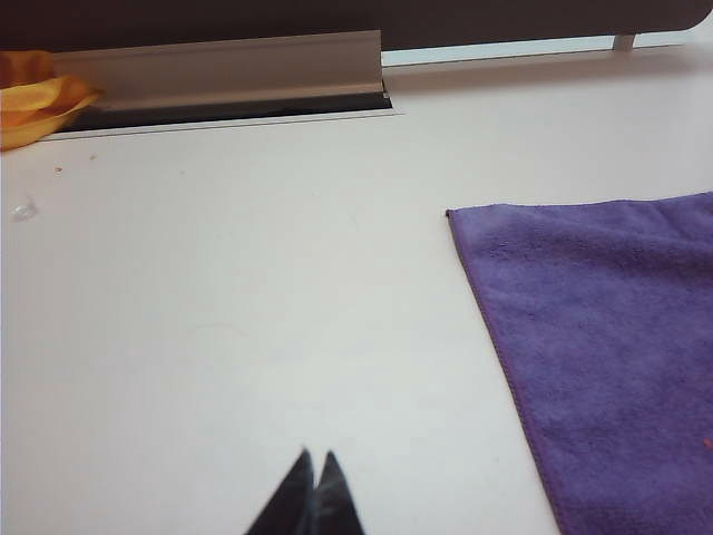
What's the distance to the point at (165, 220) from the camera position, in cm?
About 37.8 cm from the camera.

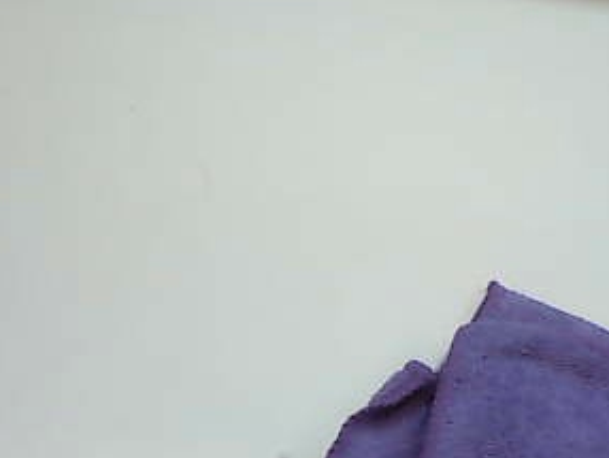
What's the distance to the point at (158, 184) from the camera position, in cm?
About 37.3 cm from the camera.

